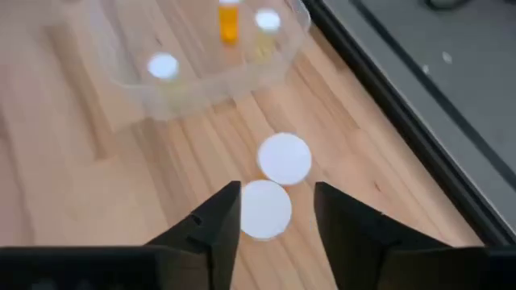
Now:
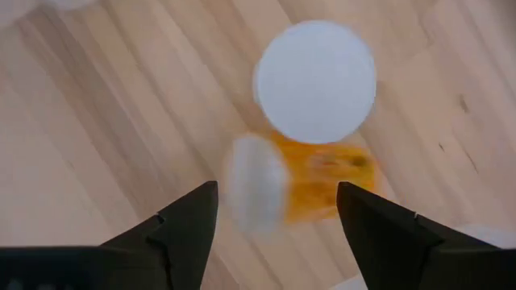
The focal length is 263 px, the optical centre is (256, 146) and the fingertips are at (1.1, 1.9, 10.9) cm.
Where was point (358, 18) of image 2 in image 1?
[310, 136]
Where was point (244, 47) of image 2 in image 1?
[249, 144]
